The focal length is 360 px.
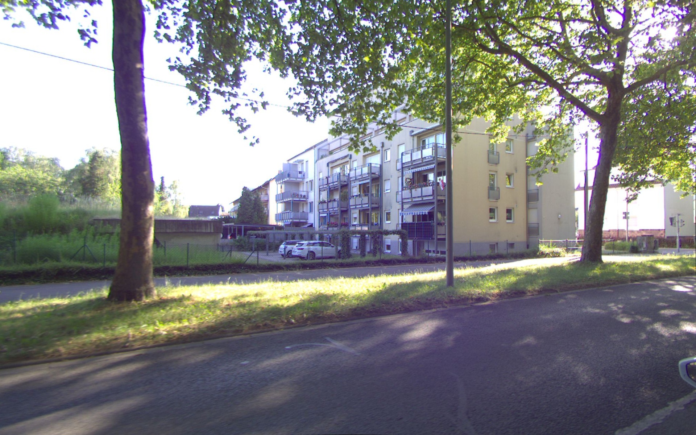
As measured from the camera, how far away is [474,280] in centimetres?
896

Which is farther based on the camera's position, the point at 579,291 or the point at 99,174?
the point at 99,174

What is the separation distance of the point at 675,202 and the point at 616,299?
5304 centimetres

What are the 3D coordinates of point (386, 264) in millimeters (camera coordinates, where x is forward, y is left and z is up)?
(16298, -1621, -1949)

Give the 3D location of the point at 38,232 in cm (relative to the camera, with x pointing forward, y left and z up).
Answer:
(1481, 1296, -51)

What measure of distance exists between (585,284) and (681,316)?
317cm

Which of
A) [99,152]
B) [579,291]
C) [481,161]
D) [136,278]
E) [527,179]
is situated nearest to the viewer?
[136,278]

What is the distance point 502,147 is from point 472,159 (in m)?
3.72

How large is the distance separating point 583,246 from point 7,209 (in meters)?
25.0

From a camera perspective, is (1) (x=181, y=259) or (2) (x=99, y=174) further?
(2) (x=99, y=174)

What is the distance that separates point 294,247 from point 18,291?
66.9 ft

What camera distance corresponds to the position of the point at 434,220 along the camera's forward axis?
25.5 m

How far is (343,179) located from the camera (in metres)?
38.9

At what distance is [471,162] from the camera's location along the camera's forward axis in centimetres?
2717

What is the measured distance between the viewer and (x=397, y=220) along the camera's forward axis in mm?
31536

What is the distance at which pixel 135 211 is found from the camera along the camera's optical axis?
19.5 ft

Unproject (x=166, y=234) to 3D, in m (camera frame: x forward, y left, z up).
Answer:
(16.80, 8.67, -0.66)

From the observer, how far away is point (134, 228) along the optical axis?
19.6ft

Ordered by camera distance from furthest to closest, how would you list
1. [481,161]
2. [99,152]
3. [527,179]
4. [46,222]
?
[99,152], [527,179], [481,161], [46,222]

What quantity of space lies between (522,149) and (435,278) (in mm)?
25078

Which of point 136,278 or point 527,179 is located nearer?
point 136,278

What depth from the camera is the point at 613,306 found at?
677 centimetres

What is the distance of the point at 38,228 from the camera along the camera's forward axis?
15.1m
